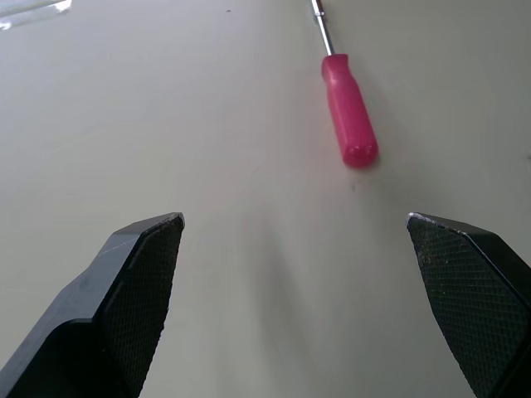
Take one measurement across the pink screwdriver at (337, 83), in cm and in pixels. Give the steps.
Real size ~ 1.9 cm
Endpoints: (326, 87), (355, 79)
Size in the image = sqrt((355 - 326)**2 + (87 - 79)**2) = 30 px
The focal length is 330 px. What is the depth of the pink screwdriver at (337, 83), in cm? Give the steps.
Distance from the camera = focal length * real size / size in the image = 330 * 1.9 / 30 = 20.9 cm
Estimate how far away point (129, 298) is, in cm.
6.3
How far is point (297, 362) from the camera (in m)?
0.142
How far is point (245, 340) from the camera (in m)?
0.148
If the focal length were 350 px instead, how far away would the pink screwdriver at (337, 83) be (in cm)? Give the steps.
Distance from the camera = focal length * real size / size in the image = 350 * 1.9 / 30 = 22.2 cm
